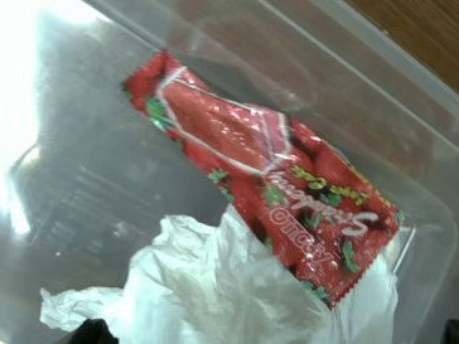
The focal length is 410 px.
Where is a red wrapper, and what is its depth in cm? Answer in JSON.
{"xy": [310, 207], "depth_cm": 18.6}
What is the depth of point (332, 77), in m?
0.216
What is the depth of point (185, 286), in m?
0.166
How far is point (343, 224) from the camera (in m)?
0.188
